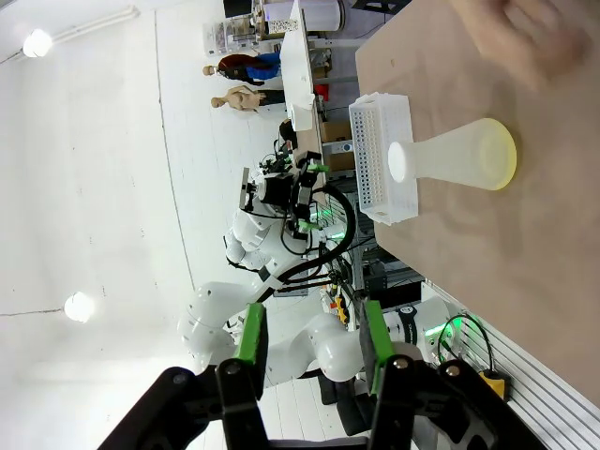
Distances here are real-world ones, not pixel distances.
[request] Measure point <462, 77> to point <55, 22>, straight line.
[reply] about 579 cm
[request] I'm trying to figure out if point <462, 77> or point <168, 274> is closer to the camera. Which?
[reply] point <462, 77>
[request] Point <39, 64> is how far from the camera?
[reply] about 373 cm
[request] Which one's nearer, point <300, 60> or point <101, 320>?
[reply] point <300, 60>
[request] What's the camera depth reading for point <55, 22>?
[reply] about 345 cm
[request] What's the straight distance from point <300, 60> over to point <168, 274>?
[reply] about 395 cm
[request] Camera-to-point <573, 154> range?
[reply] about 29 cm
